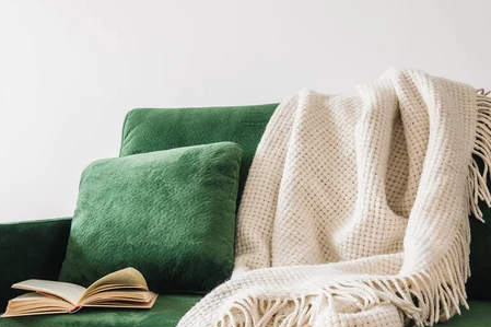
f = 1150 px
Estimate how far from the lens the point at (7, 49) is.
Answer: 373.6 cm
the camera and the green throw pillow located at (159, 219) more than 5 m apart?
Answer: no
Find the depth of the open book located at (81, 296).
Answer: 261.4 cm
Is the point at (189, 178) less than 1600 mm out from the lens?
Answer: no
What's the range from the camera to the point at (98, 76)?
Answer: 357.2 cm
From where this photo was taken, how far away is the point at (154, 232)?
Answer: 280.2 cm
